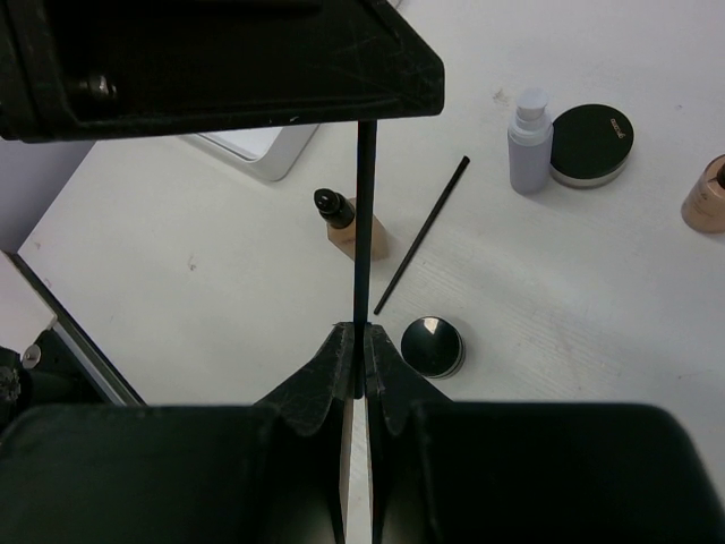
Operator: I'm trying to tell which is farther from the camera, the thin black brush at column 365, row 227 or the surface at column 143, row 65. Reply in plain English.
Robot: Looks like the thin black brush at column 365, row 227.
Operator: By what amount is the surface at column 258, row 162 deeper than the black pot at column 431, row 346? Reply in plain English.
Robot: Roughly 4.2 in.
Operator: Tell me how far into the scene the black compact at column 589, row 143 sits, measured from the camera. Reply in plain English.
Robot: 13.4 in, roughly.
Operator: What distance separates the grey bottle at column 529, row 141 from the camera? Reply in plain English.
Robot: The grey bottle at column 529, row 141 sits about 12.0 in away.
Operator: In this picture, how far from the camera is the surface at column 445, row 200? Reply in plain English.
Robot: 15.7 in.
